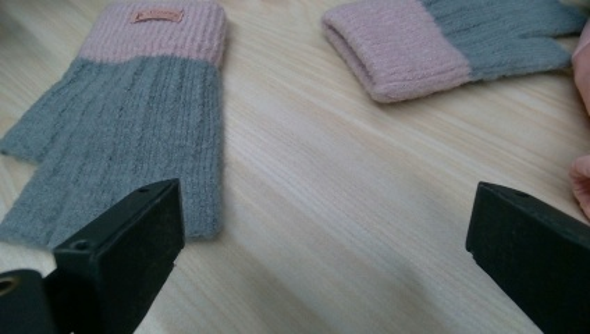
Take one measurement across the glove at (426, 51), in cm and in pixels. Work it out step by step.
Actual size ≈ 12.9 cm
Endpoints: (337, 51), (564, 51)
Size in the image = 564 - 337 = 227 px
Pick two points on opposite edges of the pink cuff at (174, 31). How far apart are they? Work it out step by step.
Actual size ≈ 8.1 cm
Endpoints: (93, 30), (225, 33)
Size in the image = sqrt((225 - 93)^2 + (33 - 30)^2) = 132 px
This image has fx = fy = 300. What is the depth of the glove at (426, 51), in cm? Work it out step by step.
Distance = focal length * actual size / size in the image = 300 * 12.9 / 227 = 17.0 cm
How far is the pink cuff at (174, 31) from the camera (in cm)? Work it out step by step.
Distance = focal length * actual size / size in the image = 300 * 8.1 / 132 = 18.4 cm
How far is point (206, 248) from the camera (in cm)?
12.6
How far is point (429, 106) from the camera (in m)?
0.16
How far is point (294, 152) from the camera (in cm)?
15.0
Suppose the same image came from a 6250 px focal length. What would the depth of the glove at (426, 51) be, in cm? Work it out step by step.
Distance = focal length * actual size / size in the image = 6250 * 12.9 / 227 = 355.2 cm
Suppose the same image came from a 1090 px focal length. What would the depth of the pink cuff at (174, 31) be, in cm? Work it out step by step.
Distance = focal length * actual size / size in the image = 1090 * 8.1 / 132 = 66.9 cm
